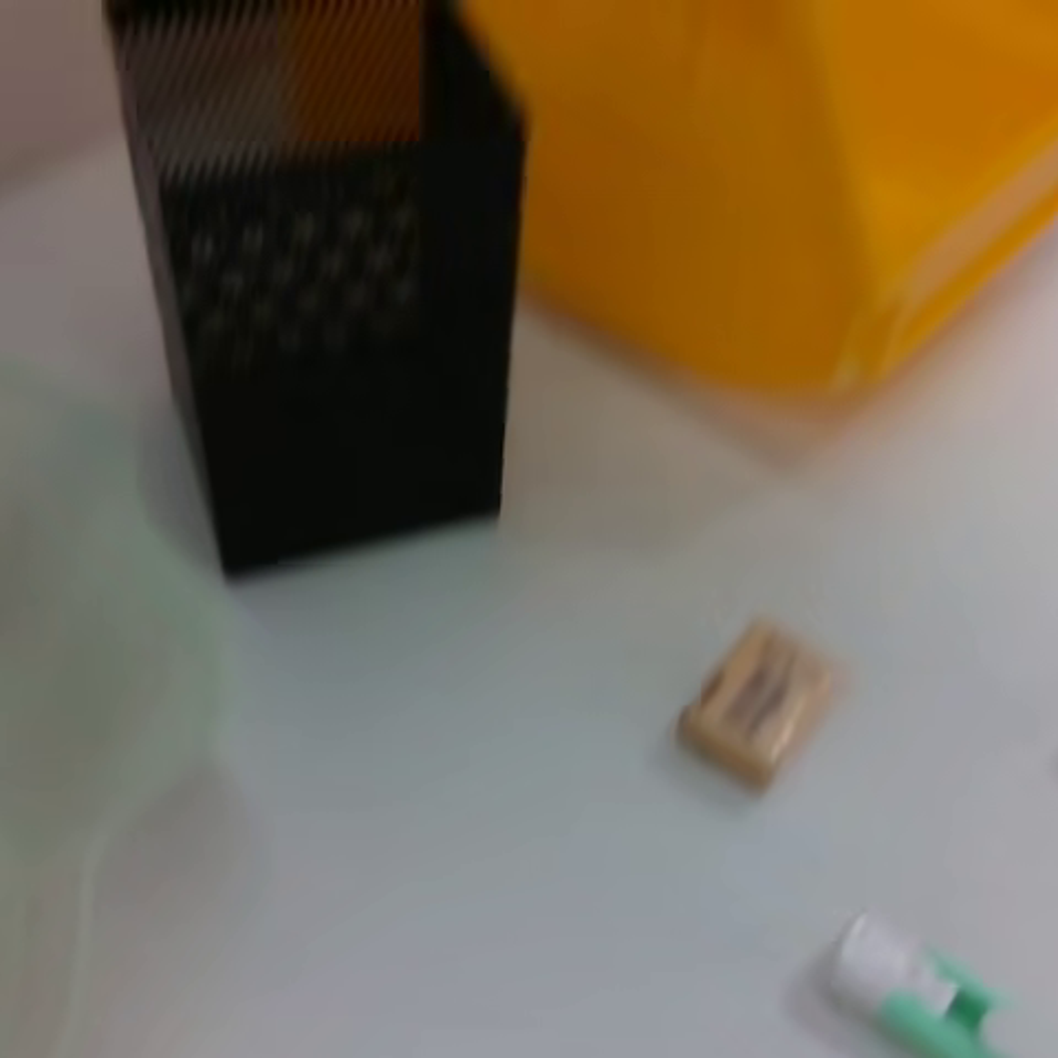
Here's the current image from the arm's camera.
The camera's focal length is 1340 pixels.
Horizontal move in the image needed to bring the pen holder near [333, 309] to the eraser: right.
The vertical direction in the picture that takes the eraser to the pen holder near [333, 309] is up.
